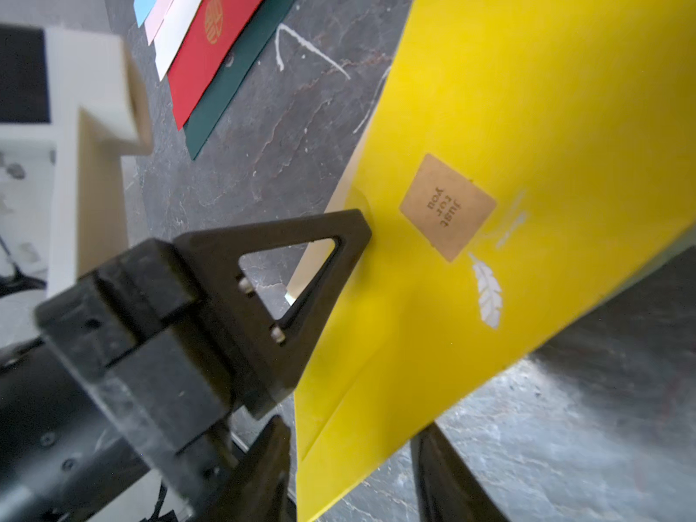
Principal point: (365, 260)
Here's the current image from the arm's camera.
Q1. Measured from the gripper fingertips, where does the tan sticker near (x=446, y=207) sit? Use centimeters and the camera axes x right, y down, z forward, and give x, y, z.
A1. 3.5, -7.0, 1.7

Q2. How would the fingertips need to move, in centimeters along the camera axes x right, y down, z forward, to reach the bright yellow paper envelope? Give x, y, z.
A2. 6.6, -8.8, -1.7

